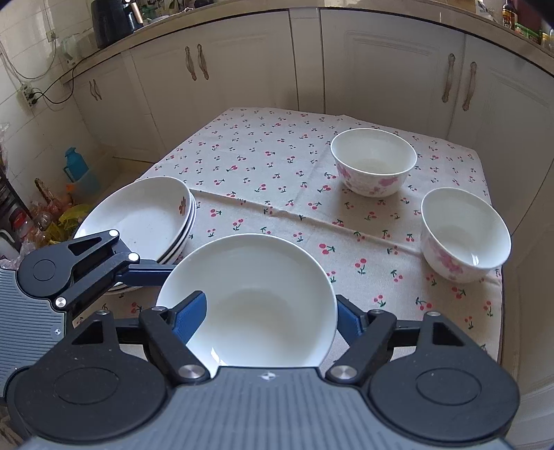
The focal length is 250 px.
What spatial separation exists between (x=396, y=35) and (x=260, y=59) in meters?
0.403

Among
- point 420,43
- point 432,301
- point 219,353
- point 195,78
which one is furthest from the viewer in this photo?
point 195,78

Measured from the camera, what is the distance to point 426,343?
0.067 metres

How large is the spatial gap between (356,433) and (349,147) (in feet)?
1.111

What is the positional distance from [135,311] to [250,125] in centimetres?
39.4

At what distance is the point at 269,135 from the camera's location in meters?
0.436

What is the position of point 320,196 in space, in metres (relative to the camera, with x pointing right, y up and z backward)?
(0.065, 0.051, -0.316)

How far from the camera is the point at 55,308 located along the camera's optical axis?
10.6 centimetres

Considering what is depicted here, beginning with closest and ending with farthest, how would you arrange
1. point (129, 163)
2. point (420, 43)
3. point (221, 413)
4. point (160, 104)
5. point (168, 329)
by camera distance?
point (221, 413) < point (168, 329) < point (420, 43) < point (160, 104) < point (129, 163)

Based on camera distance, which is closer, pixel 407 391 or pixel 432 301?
pixel 407 391

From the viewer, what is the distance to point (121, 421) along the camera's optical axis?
0.036 meters

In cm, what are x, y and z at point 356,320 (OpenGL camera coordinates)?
(3.8, -3.5, -10.2)

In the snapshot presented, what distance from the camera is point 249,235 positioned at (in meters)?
0.155

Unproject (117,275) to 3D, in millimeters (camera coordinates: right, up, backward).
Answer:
(-98, -24, -146)

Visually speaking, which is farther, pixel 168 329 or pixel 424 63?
pixel 424 63

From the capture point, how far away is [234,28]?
582mm

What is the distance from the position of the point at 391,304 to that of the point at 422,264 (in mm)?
59

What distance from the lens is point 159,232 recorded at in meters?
0.310

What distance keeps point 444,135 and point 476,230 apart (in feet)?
1.662

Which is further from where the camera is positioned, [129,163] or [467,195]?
[129,163]

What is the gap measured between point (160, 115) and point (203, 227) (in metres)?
0.979

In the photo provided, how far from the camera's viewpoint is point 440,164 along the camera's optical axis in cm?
32.8

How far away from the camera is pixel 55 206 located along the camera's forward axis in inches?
42.72
